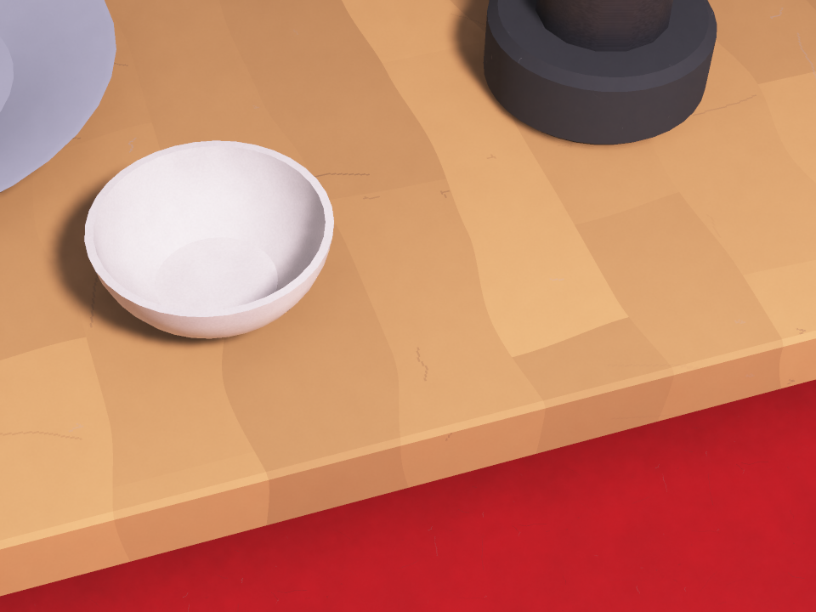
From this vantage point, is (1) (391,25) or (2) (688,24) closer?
(2) (688,24)

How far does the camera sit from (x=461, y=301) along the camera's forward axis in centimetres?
53.9

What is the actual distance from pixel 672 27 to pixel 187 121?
0.20m

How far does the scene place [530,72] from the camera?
0.58m

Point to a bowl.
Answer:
[210,237]

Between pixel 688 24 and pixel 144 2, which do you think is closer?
pixel 688 24

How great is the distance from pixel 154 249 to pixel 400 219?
94 mm

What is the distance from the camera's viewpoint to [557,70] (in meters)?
0.57

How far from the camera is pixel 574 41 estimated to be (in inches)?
22.91

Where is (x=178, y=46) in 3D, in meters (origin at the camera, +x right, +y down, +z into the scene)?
(-0.098, -0.111, 0.633)

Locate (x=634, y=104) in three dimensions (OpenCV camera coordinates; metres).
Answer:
(0.088, -0.078, 0.577)

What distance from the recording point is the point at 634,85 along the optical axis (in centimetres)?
57.2

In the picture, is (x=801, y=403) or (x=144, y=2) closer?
(x=144, y=2)

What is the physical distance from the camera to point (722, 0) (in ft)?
2.17

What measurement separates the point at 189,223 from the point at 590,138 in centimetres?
16.3

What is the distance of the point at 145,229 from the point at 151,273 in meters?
0.02

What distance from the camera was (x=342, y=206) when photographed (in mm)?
571

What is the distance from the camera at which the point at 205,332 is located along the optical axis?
0.50m
